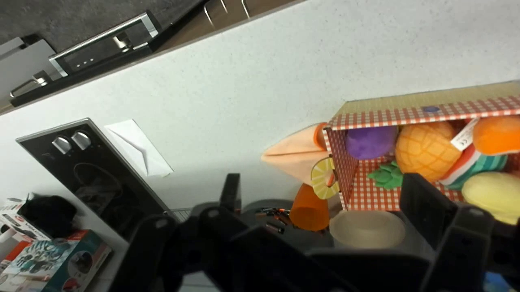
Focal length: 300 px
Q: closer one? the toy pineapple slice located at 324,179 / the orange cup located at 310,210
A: the toy pineapple slice
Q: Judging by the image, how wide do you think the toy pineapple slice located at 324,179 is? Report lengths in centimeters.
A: about 4.4 cm
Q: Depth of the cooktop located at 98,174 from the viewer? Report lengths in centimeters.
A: about 83.5 cm
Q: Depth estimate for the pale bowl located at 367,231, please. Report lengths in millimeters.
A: about 683 mm
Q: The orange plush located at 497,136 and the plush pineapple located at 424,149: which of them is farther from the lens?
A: the plush pineapple
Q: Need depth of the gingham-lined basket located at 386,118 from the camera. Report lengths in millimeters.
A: about 400 mm
